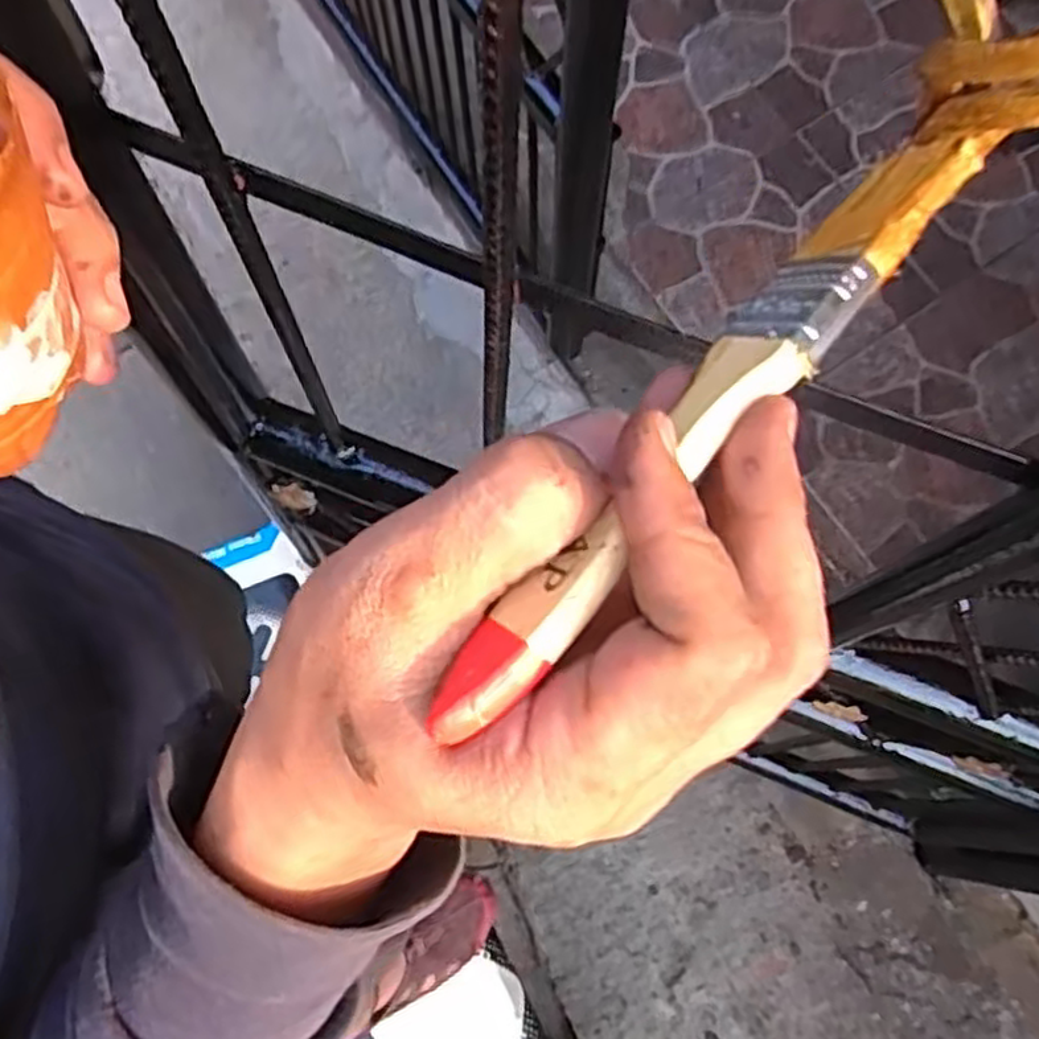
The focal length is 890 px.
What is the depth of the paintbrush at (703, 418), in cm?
17.1
